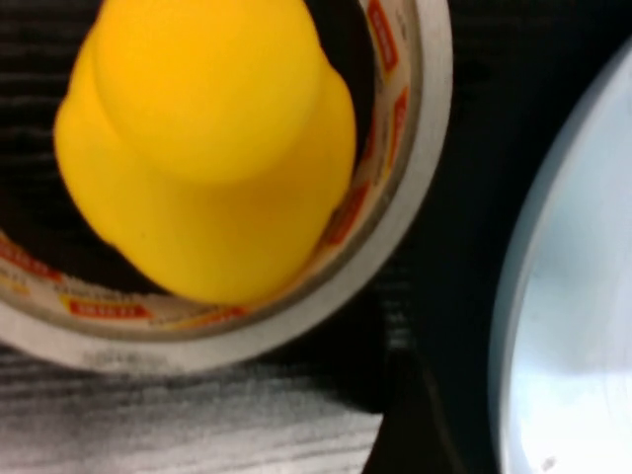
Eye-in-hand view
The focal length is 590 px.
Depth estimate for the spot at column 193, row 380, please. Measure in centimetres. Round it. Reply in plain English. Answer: I'd say 13 cm.
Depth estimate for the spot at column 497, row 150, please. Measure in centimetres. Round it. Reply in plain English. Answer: I'd say 14 cm.
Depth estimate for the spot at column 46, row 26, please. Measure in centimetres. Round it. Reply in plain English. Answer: I'd say 11 cm.
